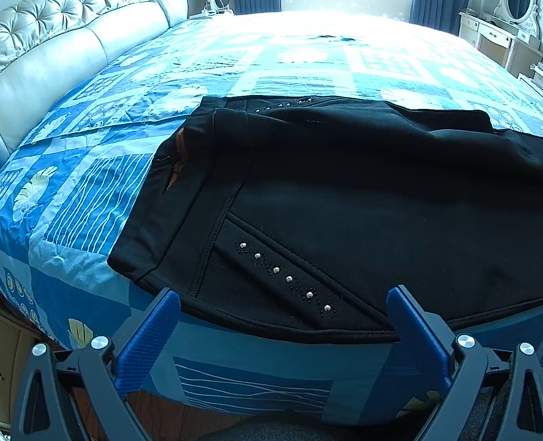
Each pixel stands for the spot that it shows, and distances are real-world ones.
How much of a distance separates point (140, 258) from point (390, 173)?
0.25 m

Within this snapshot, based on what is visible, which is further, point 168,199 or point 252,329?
point 168,199

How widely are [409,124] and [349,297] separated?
20.3cm

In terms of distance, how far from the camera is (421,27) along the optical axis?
38.89 inches

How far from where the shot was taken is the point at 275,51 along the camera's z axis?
0.55 metres

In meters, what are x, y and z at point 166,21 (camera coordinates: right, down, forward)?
(-0.648, -1.178, 1.051)

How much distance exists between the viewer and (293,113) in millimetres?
254

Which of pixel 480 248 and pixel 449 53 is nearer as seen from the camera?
pixel 480 248

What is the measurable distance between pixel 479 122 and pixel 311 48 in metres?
0.49

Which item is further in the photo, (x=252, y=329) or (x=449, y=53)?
(x=449, y=53)

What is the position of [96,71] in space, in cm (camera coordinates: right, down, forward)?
(-73.6, -60.7, 71.8)

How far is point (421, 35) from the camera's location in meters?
0.79

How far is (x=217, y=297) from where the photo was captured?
175 millimetres

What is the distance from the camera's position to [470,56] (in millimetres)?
669

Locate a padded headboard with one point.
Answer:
(39, 43)

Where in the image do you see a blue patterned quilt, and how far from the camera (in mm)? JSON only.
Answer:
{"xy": [80, 199], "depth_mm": 272}

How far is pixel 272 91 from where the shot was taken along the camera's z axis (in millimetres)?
387

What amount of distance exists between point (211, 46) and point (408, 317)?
897 millimetres

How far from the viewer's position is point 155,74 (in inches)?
21.91
